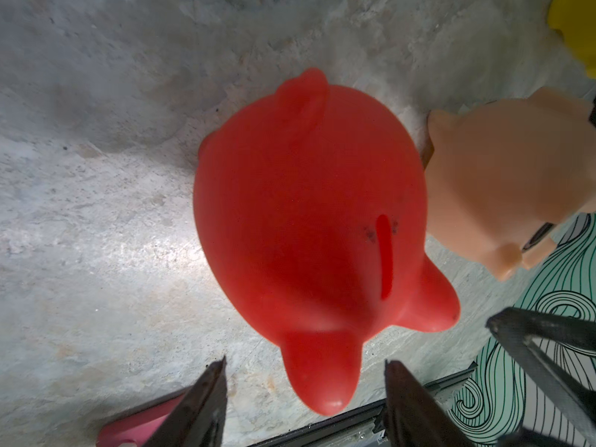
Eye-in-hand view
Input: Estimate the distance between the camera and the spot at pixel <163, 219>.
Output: 144 mm
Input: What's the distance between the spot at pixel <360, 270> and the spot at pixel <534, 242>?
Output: 169 mm
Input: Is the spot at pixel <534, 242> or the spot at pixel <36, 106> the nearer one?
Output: The spot at pixel <36, 106>
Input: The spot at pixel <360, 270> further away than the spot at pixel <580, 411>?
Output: No
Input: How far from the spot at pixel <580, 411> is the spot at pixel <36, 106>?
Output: 265 mm
